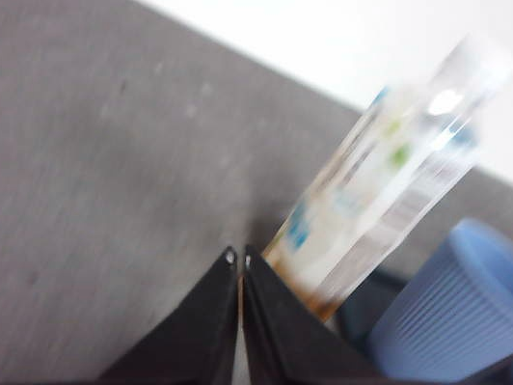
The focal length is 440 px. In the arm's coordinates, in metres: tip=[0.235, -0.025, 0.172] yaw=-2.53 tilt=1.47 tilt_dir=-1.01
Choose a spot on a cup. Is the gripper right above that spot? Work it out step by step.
Cup: pixel (460, 309)
Spot straight below the gripper: below the image
Error right in the image ≈ 0.184 m
Error up in the image ≈ 0.111 m
Image right, in the arm's axes = (cos(yaw), sin(yaw)) = (cos(-2.53), sin(-2.53)) = (-0.819, -0.574)
Image up, in the arm's axes = (-sin(yaw), cos(yaw)) = (0.574, -0.819)
Move = error right × image right + error up × image up = 0.184 × (-0.819, -0.574) + 0.111 × (0.574, -0.819) = (-0.087, -0.197) m
New position = tip + move = (0.235, -0.025) + (-0.087, -0.197) = (0.148, -0.222) m
Length of the move = √((-0.087)² + (-0.197)²) = 0.215 m
Lined up (within 0.02 m)? 0.215 ≥ 0.02, so no
